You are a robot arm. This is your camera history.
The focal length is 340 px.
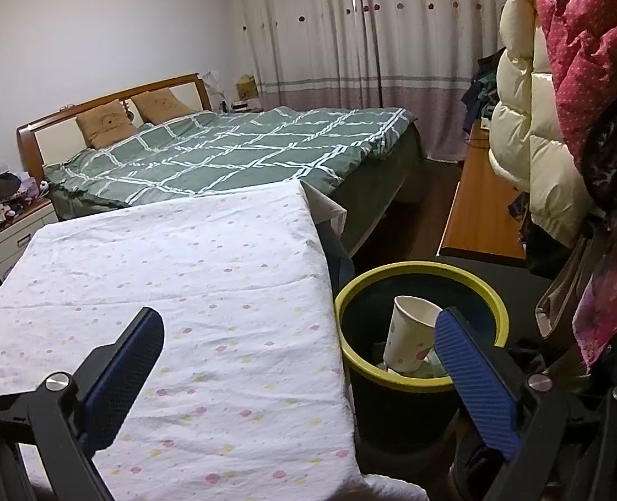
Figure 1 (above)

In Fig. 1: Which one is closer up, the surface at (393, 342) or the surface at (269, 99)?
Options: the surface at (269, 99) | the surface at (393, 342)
the surface at (393, 342)
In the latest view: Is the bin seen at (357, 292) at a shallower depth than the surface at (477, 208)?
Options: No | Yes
Yes
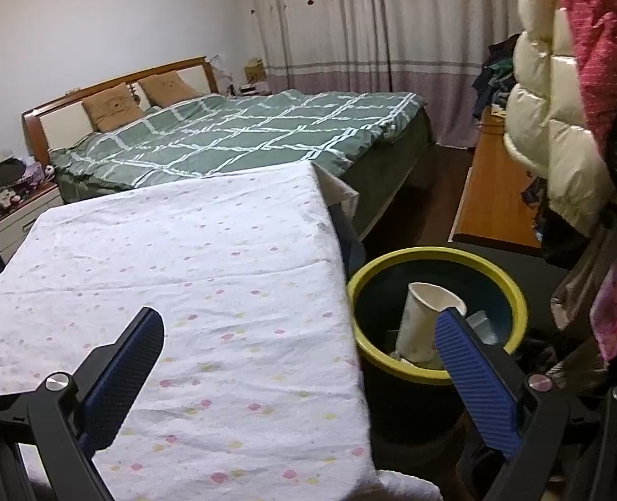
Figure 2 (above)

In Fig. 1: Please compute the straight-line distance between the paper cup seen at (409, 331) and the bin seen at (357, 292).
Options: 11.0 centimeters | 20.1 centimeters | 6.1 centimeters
11.0 centimeters
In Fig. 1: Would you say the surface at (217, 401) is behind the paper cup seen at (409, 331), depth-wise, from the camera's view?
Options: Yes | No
No
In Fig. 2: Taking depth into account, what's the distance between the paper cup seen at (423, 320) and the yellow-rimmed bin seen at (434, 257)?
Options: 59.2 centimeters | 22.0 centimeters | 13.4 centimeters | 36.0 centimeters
13.4 centimeters
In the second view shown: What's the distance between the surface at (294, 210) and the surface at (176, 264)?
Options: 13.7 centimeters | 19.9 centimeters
19.9 centimeters
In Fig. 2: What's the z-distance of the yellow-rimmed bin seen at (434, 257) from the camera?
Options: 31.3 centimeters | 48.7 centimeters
48.7 centimeters
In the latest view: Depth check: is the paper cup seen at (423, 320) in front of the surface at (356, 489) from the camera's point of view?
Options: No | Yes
No
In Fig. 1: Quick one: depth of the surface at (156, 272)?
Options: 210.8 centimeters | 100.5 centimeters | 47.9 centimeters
47.9 centimeters
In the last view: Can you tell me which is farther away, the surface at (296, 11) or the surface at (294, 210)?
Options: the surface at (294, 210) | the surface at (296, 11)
the surface at (296, 11)
